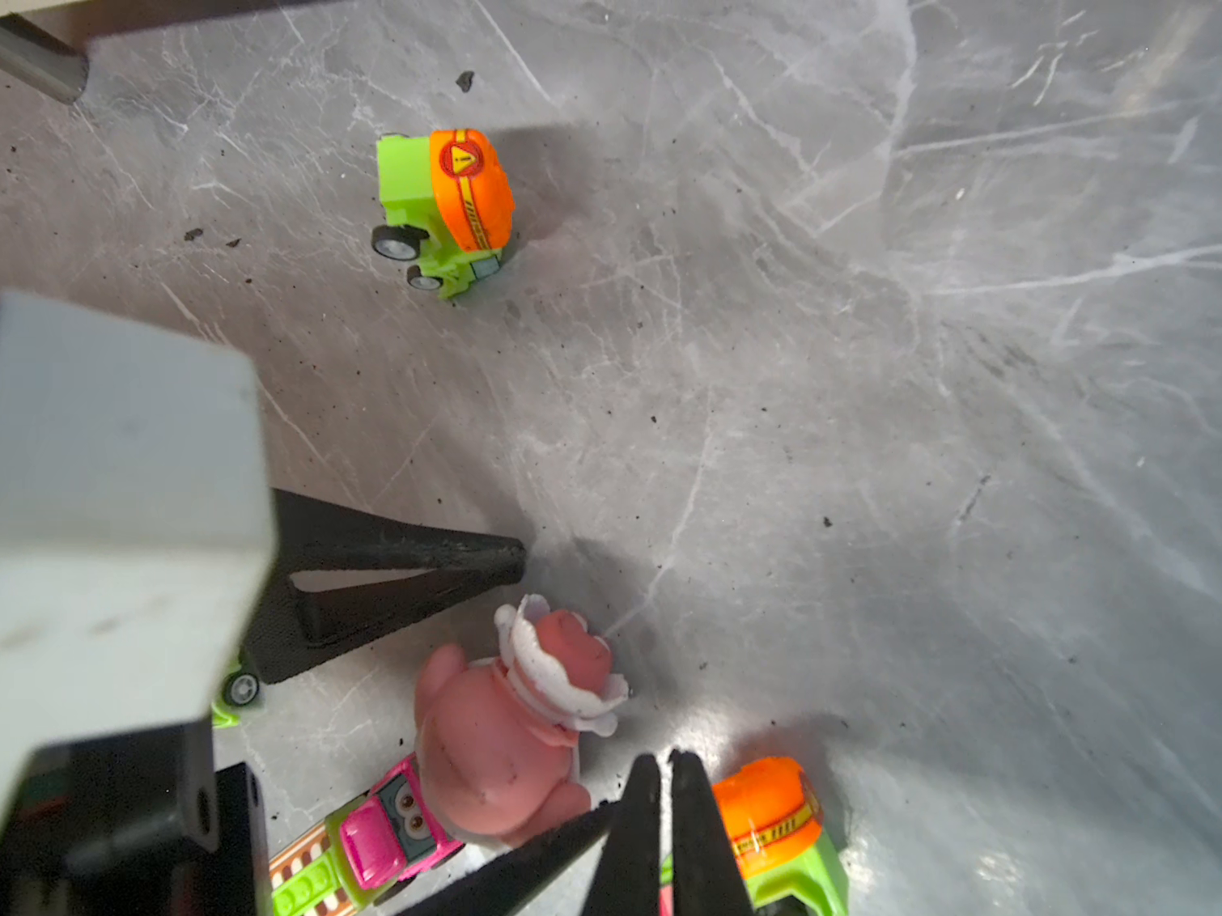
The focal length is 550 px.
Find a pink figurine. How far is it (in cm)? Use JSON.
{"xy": [502, 713], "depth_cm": 13.9}
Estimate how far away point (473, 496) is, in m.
0.184
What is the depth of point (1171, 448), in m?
0.128
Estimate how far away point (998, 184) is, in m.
0.144
